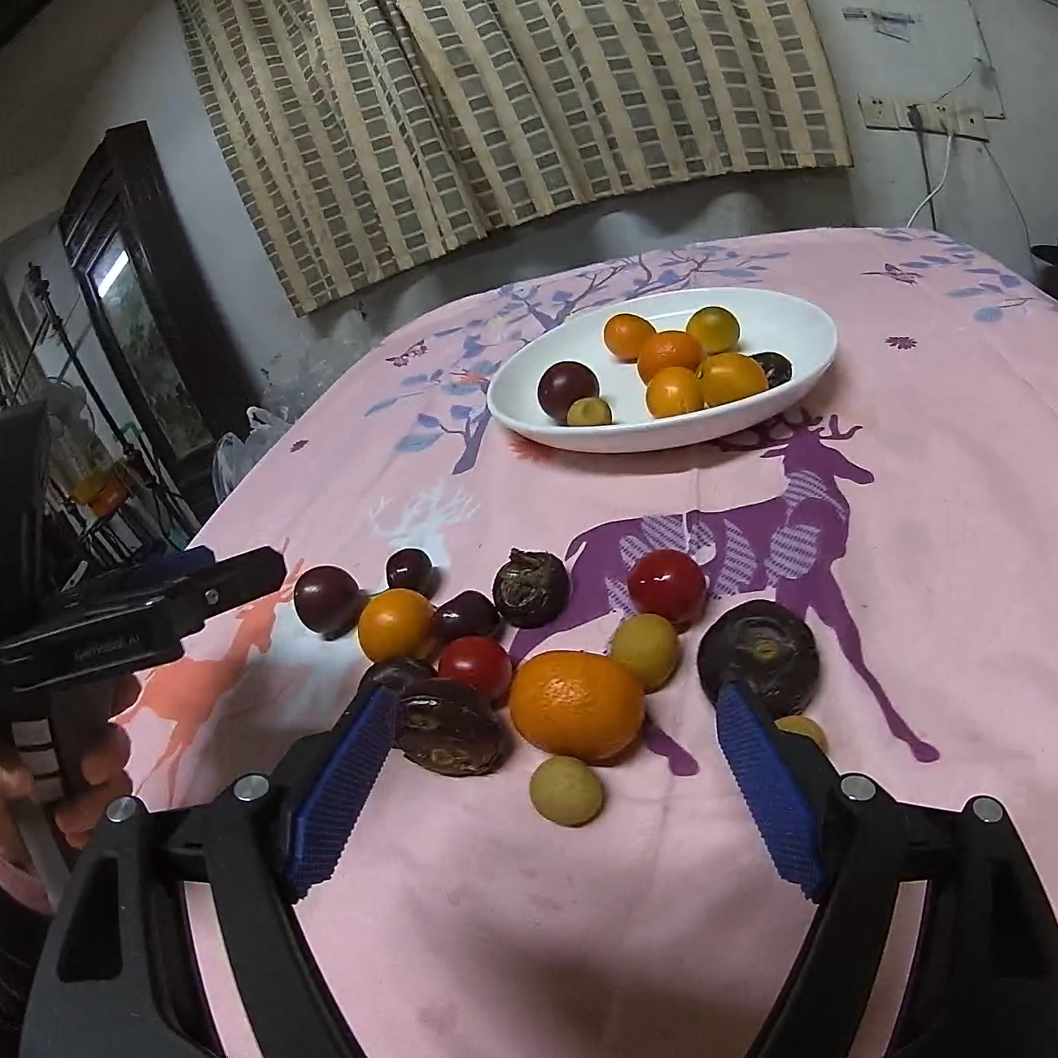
I'm curious how wide the orange located at <574, 703> is. I need it in cm. A rough figure will do. Reply in plain English. Answer: Around 4 centimetres, I'd say.
The pink deer-print cloth or the tangerine located at <674, 391>, which one's closer? Reply in plain English. Answer: Closer: the pink deer-print cloth
farther from camera: the orange located at <574, 703> or the white plate? Reply in plain English. Answer: That would be the white plate.
